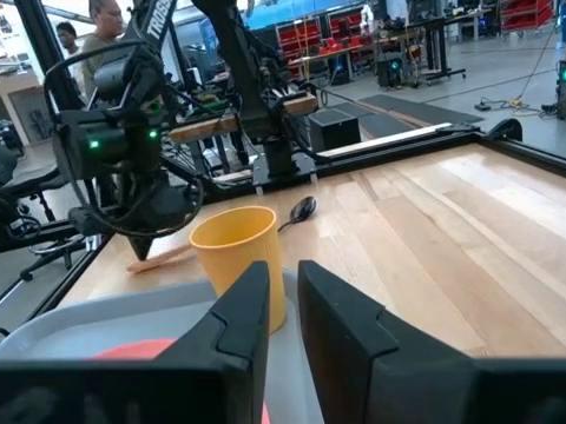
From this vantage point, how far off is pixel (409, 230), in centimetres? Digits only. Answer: 50.5
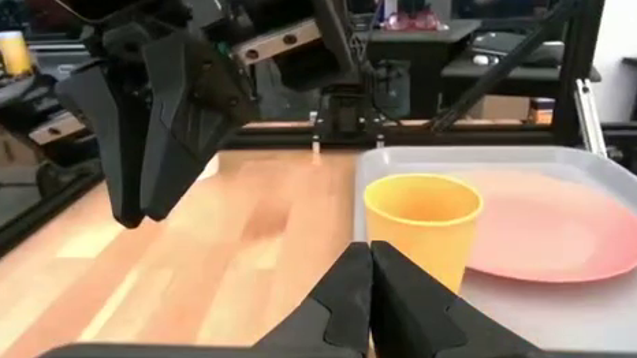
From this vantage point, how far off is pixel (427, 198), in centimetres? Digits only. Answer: 32.7
